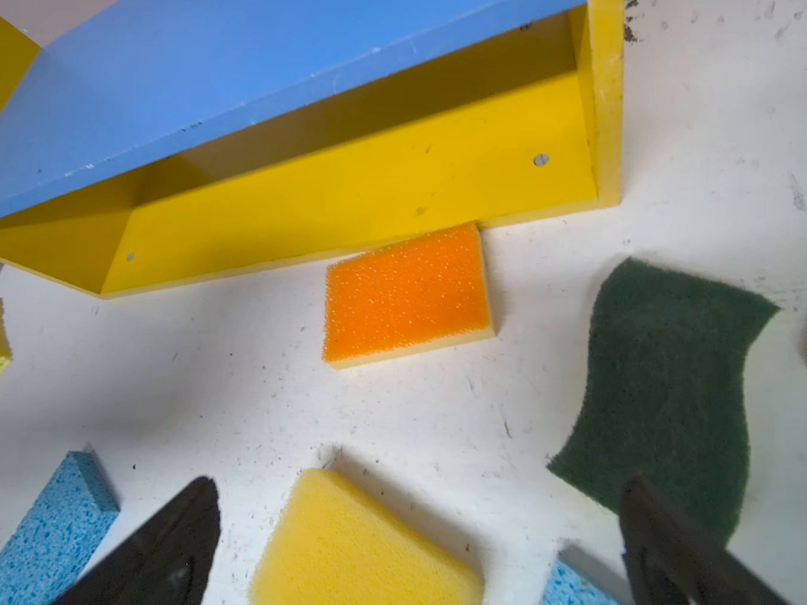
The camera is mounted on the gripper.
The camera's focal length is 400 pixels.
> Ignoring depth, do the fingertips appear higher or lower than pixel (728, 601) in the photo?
Higher
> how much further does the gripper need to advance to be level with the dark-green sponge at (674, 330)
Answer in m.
0.097m
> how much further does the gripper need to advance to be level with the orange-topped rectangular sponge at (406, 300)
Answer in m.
0.163m
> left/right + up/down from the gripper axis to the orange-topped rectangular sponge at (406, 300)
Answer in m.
0.009m to the left / 0.046m down
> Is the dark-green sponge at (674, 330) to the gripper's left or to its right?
Right
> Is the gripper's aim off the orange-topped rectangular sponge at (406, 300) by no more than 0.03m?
No
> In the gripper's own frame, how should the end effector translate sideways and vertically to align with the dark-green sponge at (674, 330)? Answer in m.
0.120m to the right / 0.022m down
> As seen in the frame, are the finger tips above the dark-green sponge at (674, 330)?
No
